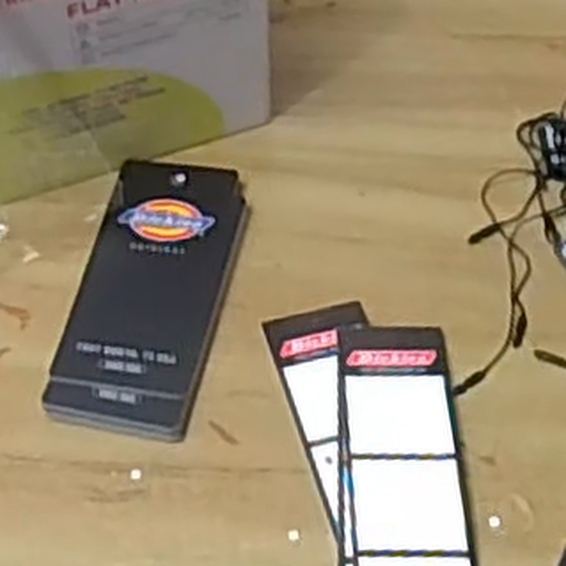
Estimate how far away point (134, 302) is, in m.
0.421
